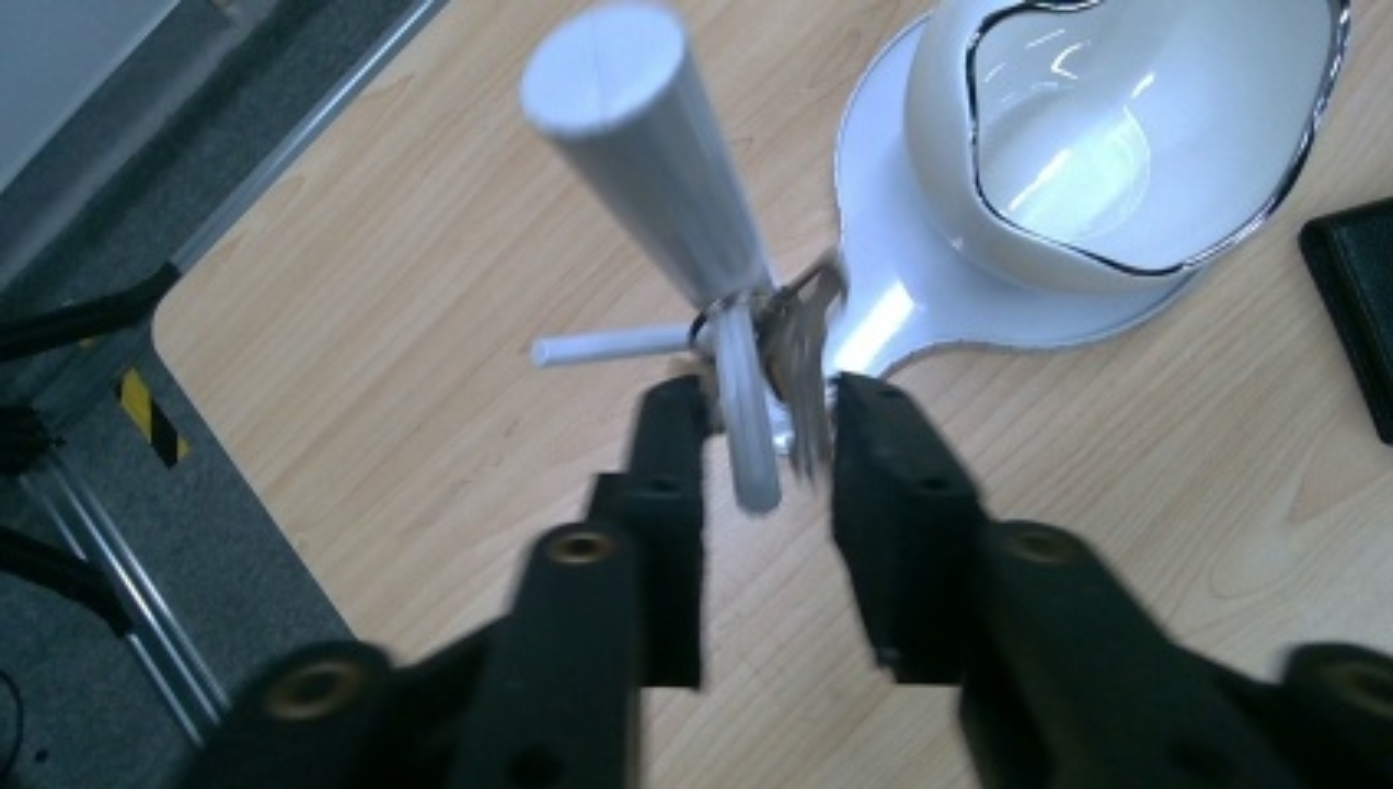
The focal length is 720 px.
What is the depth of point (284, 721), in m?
0.056
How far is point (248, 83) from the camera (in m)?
1.186
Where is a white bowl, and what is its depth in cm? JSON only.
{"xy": [1115, 116], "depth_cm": 29.9}
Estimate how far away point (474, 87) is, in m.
0.384
